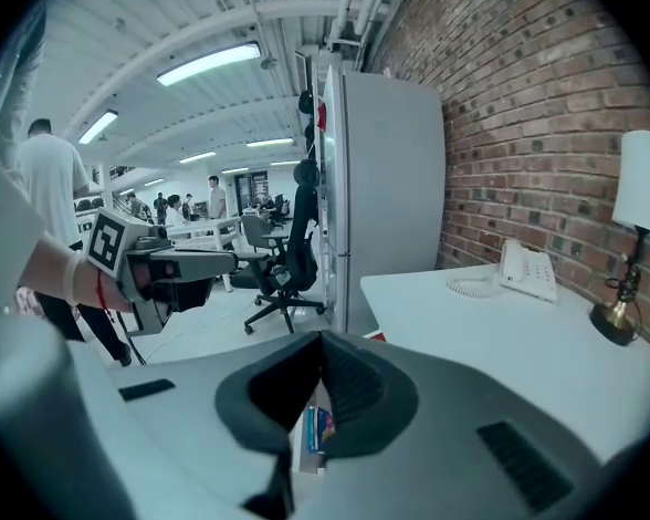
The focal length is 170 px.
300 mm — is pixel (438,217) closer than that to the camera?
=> No.
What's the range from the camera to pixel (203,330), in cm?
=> The depth is 112.6 cm.
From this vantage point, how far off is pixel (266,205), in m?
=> 3.969 m, roughly.
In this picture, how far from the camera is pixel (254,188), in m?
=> Roughly 3.809 m from the viewpoint.
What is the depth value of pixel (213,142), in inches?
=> 120.2 in, roughly.
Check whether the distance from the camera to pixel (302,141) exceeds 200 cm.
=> Yes.
